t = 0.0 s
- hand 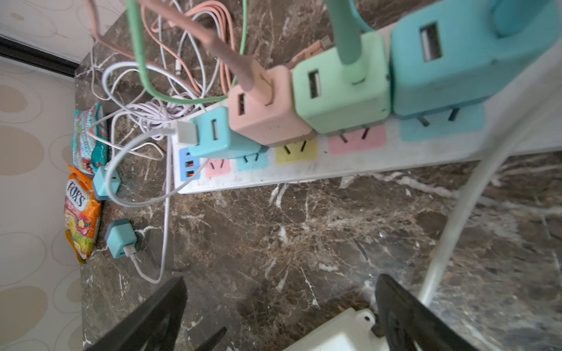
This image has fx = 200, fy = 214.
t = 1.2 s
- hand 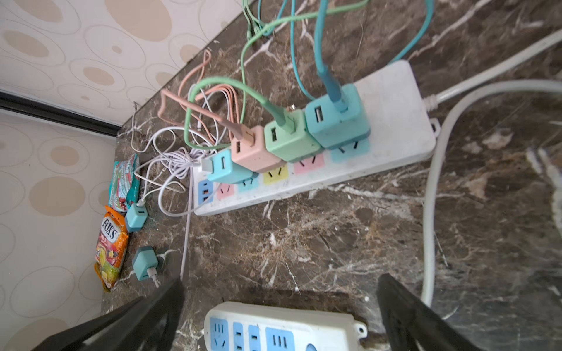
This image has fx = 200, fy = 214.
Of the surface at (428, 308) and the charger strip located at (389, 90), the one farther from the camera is the charger strip located at (389, 90).
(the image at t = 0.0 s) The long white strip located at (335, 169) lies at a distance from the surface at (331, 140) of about 1.9 centimetres.
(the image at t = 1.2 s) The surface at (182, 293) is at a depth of 9.5 centimetres.
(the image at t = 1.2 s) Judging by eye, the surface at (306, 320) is 18.3 centimetres from the camera.
